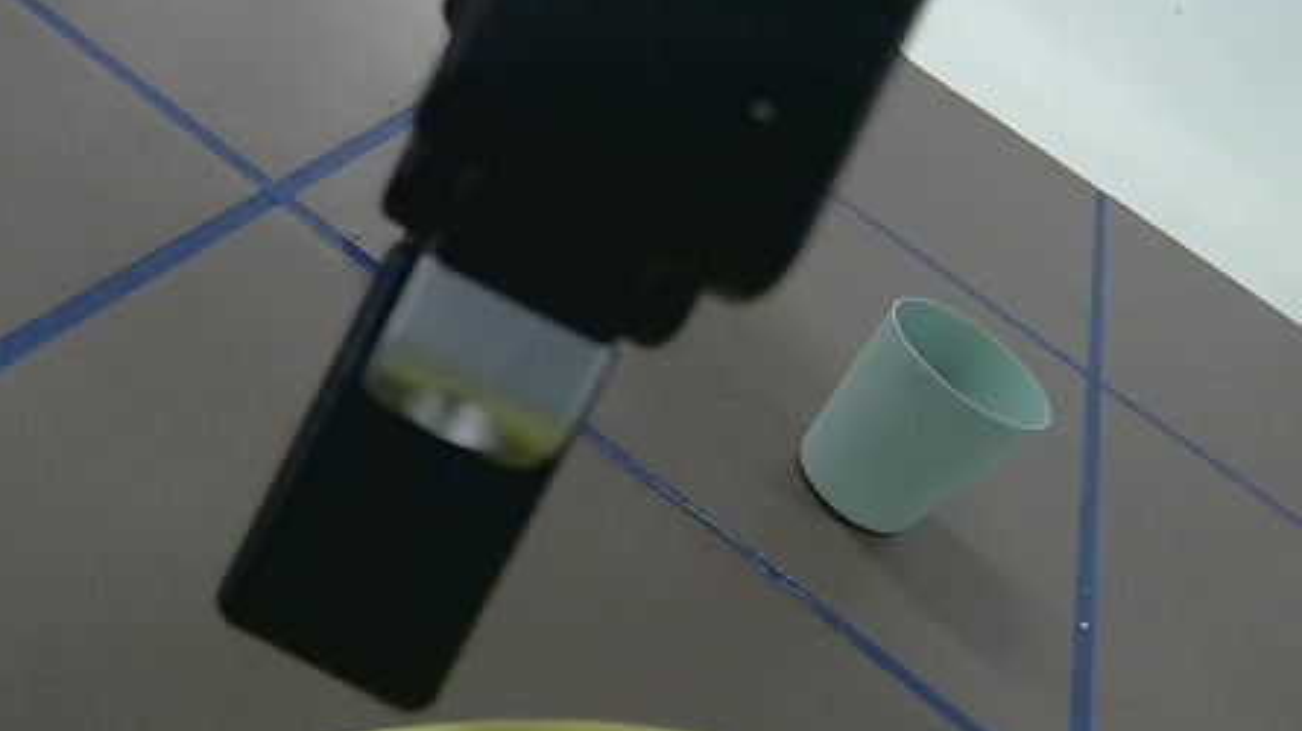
Looking at the picture, what's the actual width of the cup seen at (934,402)?
~7 centimeters
Longest visible extent of the cup seen at (934,402)?
~10 centimeters
